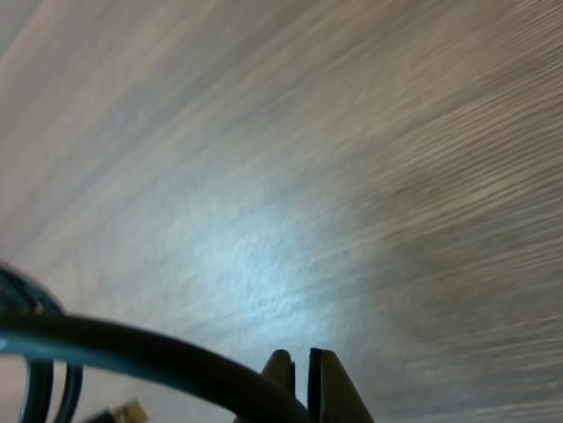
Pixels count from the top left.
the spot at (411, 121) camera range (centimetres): 21
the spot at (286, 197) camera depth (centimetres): 25
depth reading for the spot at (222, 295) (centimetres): 28
